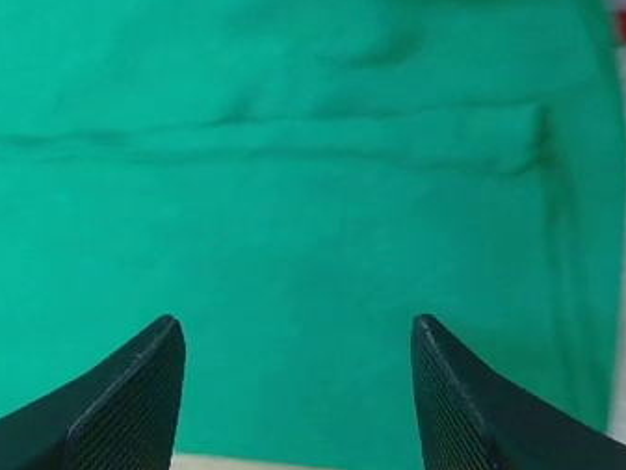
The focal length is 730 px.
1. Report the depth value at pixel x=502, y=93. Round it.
~20 cm
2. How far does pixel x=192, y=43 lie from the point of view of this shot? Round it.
~24 cm
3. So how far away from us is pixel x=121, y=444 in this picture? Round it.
~10 cm
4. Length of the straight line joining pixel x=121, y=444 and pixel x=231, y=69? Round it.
~16 cm
